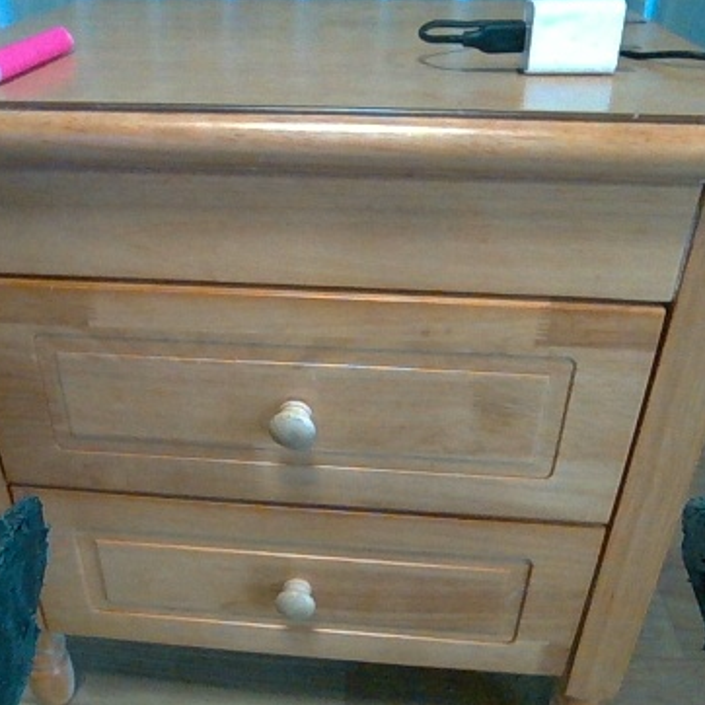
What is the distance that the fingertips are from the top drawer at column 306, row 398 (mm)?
The fingertips are 326 mm from the top drawer at column 306, row 398.
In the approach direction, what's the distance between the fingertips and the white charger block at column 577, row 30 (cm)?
Approximately 34.0 cm.
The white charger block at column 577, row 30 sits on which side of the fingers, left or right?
Looks like right.
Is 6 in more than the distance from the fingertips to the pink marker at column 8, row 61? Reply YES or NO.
NO
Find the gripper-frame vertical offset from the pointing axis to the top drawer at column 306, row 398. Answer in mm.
The up/down offset of the top drawer at column 306, row 398 from the tool axis, in the gripper frame, is 170 mm down.
